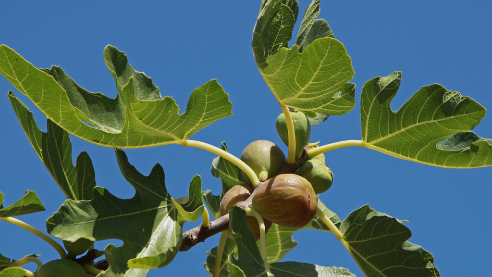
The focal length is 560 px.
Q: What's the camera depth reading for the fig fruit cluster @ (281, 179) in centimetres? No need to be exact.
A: I'd estimate 39cm.
